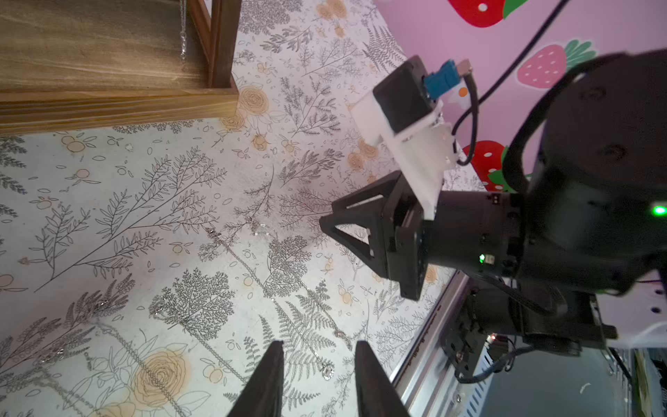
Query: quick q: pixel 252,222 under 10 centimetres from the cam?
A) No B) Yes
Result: A
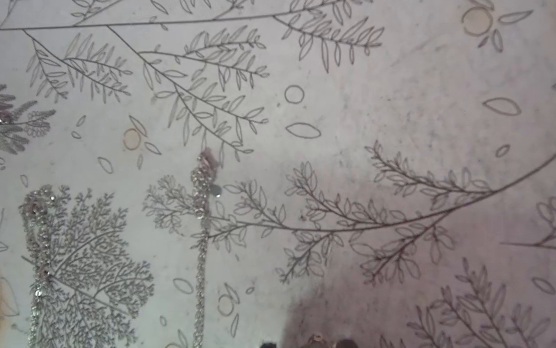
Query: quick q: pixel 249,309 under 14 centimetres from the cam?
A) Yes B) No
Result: A
